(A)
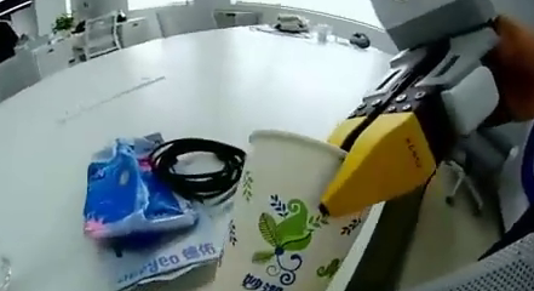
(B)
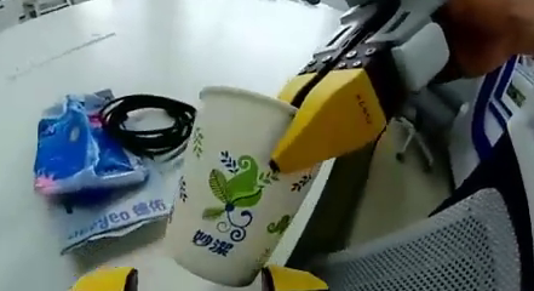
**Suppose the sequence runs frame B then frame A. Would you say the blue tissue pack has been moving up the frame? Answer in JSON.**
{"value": "no"}

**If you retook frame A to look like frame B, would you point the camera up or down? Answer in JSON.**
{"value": "down"}

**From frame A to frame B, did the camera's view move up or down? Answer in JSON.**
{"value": "down"}

